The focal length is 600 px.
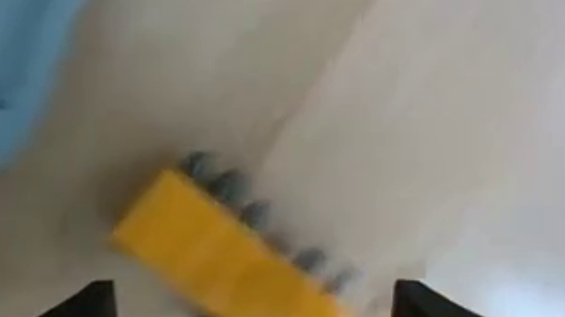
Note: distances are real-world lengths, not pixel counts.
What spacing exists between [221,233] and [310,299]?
0.024 m

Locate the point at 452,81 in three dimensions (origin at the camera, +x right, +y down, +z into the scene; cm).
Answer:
(3.6, -1.6, 13.6)

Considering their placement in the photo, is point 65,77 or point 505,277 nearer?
point 65,77

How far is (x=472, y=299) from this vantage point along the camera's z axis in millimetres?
145

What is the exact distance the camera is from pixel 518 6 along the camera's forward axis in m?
0.138

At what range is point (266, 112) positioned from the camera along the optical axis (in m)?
0.123

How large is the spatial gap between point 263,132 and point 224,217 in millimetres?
20

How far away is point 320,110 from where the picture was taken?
0.127 meters

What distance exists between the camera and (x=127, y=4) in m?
0.112

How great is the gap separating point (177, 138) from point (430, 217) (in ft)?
0.197

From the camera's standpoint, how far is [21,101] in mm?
87

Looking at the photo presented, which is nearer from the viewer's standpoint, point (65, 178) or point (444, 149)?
point (65, 178)

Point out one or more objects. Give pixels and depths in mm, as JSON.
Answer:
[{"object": "bit holder", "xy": [232, 272], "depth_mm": 117}]

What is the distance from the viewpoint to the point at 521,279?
0.486ft

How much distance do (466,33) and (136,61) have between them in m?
0.071

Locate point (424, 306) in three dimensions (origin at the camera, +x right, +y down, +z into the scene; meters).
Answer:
(0.022, 0.023, 0.095)

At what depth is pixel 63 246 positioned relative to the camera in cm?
11.4
